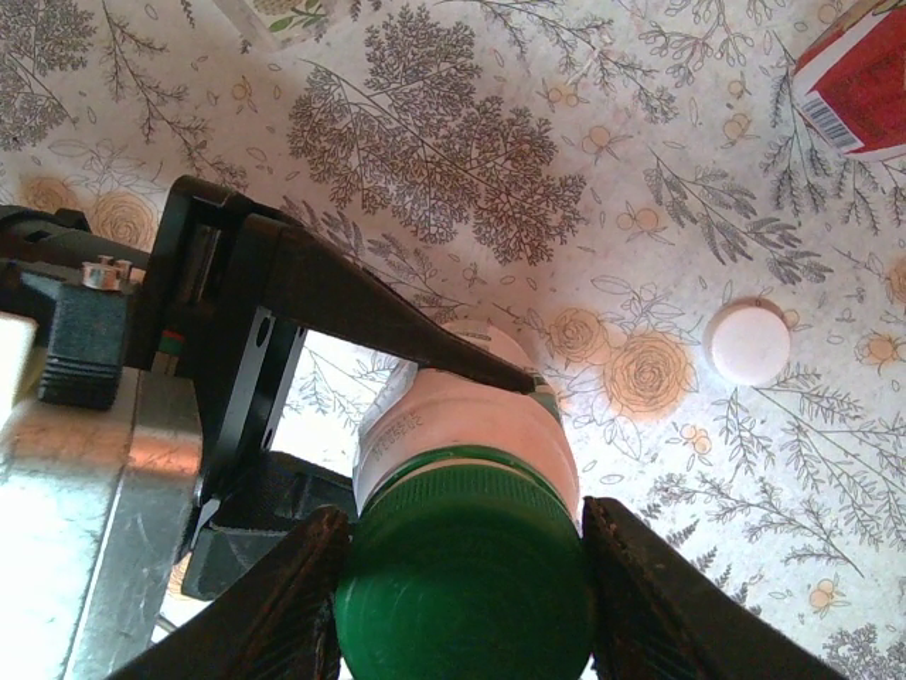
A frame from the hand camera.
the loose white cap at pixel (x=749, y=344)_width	3.9 cm
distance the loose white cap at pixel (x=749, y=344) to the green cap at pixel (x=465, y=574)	23.7 cm
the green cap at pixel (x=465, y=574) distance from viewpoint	8.1 cm
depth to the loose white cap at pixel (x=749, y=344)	26.8 cm
